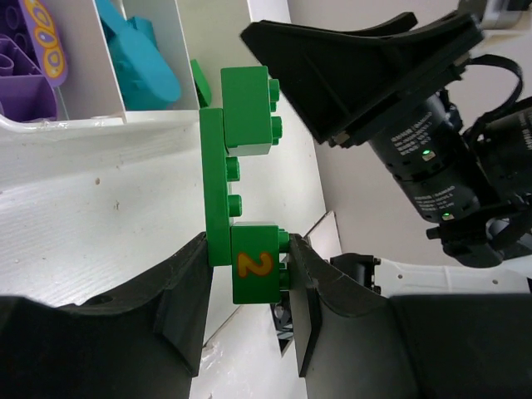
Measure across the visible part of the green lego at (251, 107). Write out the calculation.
Real size: about 3.5 cm
Edge pixels: (249, 67), (254, 154)
Apparent size = sqrt((254 - 249)^2 + (154 - 67)^2) = 87 px
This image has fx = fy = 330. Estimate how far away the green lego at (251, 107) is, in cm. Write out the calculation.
Depth = focal length * real size / apparent size = 330 * 3.5 / 87 = 13.3 cm
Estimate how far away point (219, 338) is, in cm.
39.0
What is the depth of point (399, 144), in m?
0.218
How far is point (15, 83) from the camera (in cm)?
17.7
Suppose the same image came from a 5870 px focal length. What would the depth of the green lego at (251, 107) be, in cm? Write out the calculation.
Depth = focal length * real size / apparent size = 5870 * 3.5 / 87 = 236.1 cm
